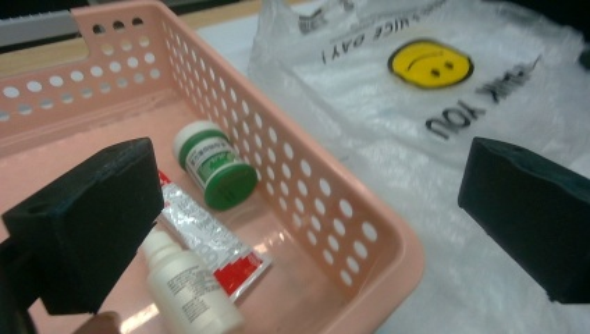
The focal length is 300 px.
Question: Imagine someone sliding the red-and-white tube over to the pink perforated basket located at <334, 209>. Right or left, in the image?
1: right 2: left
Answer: 1: right

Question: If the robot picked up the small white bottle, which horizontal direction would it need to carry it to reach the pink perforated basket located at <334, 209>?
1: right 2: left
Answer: 1: right

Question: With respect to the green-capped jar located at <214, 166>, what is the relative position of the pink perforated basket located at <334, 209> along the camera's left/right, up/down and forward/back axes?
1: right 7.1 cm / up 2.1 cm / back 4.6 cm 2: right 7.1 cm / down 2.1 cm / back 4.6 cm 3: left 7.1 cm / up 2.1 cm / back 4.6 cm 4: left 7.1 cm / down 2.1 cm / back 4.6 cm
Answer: 2: right 7.1 cm / down 2.1 cm / back 4.6 cm

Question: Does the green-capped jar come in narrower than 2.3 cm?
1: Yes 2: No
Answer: 2: No

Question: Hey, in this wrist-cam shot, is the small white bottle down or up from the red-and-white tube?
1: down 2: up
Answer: 1: down

